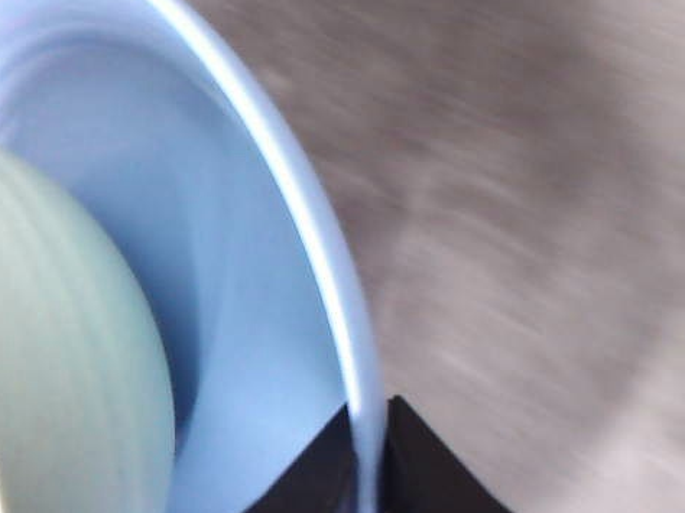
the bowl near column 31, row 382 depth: 3.7 in
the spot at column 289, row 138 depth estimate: 3.9 in
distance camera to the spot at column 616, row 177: 5.8 in
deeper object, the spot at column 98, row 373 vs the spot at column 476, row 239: the spot at column 476, row 239
